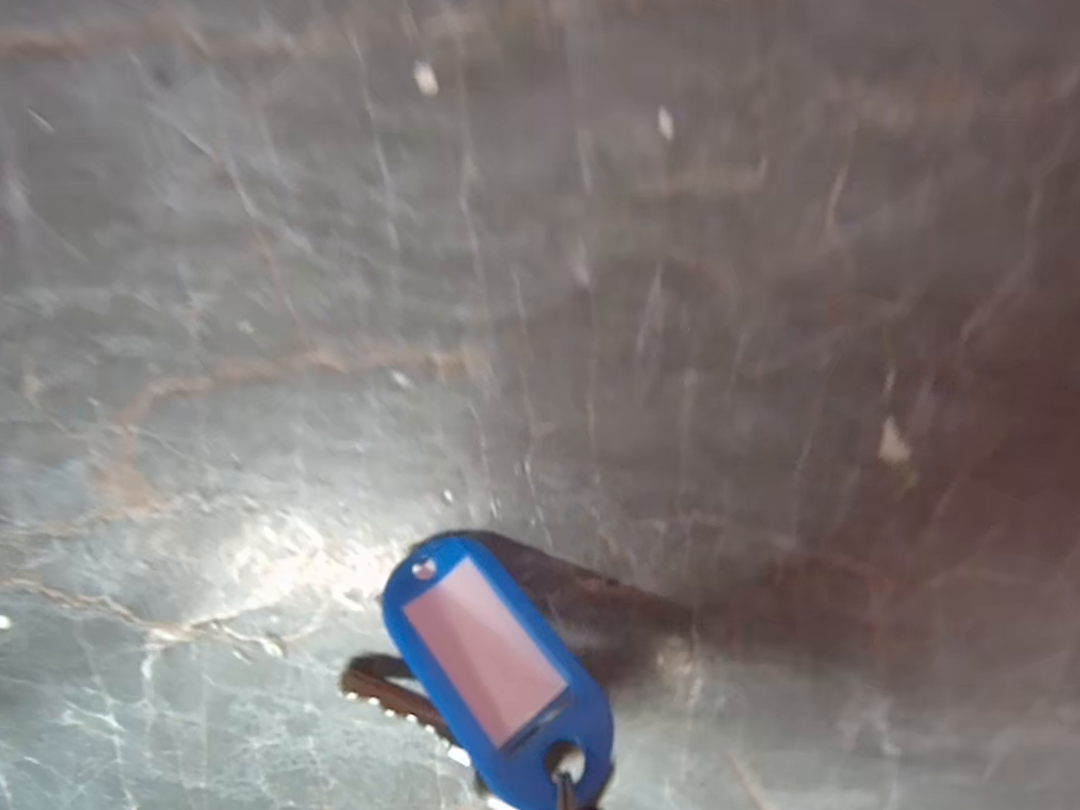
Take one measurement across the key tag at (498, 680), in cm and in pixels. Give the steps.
Physical size ≈ 2.2 cm
Edges: (447, 722), (557, 633)
Size in the image = √((557 - 447)² + (722 - 633)²) = 141 px
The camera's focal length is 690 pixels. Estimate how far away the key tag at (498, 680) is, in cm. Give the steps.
Depth = focal length · physical size / size in the image = 690 · 2.2 / 141 = 10.8 cm
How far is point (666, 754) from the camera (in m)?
0.13
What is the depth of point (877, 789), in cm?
13.1
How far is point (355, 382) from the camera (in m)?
0.12
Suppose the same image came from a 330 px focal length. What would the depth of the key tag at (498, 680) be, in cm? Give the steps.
Depth = focal length · physical size / size in the image = 330 · 2.2 / 141 = 5.1 cm
